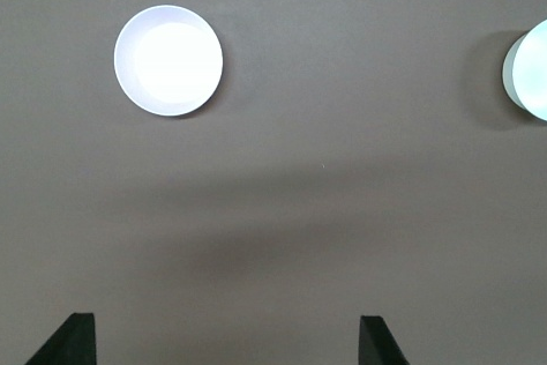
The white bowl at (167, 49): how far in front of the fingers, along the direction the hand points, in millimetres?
383 millimetres ahead.
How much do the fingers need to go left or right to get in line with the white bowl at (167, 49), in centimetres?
Best guess: 9.7 centimetres to the left.
